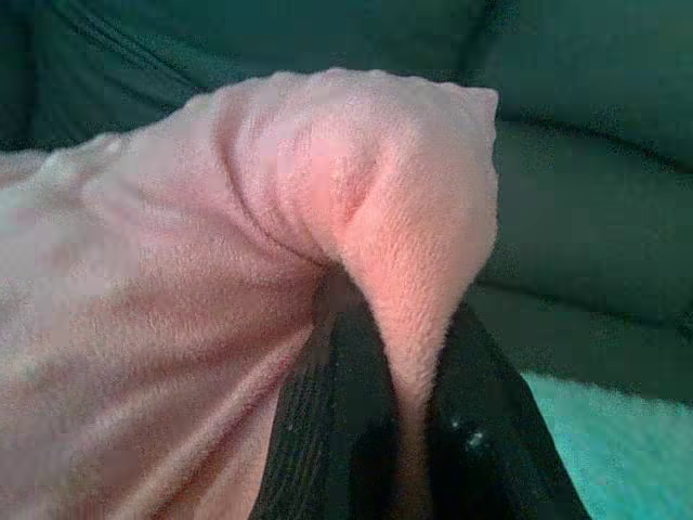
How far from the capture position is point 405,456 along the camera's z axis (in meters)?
0.065

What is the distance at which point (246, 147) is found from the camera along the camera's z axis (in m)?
0.110

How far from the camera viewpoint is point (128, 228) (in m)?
0.105

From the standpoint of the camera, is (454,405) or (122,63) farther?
(122,63)

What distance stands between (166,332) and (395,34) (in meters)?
0.478

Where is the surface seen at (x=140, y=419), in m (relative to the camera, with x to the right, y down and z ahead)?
(-0.038, 0.030, 0.081)

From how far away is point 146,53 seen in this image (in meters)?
0.467

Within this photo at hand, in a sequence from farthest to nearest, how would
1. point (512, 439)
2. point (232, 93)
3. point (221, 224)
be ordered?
point (232, 93) → point (221, 224) → point (512, 439)

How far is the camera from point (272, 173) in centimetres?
9.7

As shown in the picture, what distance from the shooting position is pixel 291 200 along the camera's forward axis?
0.298ft

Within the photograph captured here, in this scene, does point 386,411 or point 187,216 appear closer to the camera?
point 386,411

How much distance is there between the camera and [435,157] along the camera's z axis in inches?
2.93

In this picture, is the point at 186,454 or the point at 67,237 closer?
the point at 186,454

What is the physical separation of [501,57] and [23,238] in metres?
0.561

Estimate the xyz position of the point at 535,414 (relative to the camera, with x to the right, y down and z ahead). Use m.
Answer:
(0.027, 0.023, 0.062)

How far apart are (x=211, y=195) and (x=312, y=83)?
0.040 metres

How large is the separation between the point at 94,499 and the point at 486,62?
586 mm

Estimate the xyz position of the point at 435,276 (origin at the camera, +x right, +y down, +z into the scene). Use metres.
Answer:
(0.014, 0.003, 0.067)

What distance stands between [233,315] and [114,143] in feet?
0.278

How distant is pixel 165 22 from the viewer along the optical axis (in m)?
0.453

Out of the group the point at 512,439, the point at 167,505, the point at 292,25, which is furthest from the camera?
the point at 292,25

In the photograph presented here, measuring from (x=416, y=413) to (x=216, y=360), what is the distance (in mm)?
46

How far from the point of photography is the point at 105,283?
91 millimetres
